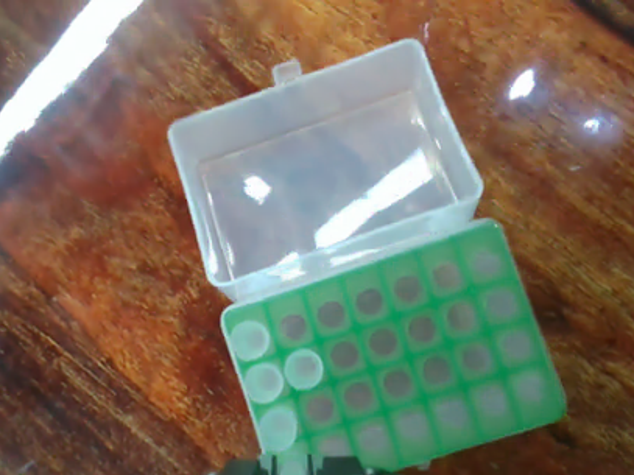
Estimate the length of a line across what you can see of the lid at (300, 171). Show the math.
Real span: about 15.9 cm
Edge pixels: (191, 210), (448, 120)
Apparent span = sqrt((448 - 191)^2 + (210 - 120)^2) = 272 px
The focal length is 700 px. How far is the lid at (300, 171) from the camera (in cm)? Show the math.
Depth = focal length * real span / apparent span = 700 * 15.9 / 272 = 40.9 cm
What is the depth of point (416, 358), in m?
0.293
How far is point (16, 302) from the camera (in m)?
0.436
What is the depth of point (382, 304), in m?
0.295
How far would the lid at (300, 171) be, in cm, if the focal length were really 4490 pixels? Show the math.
Depth = focal length * real span / apparent span = 4490 * 15.9 / 272 = 262.5 cm
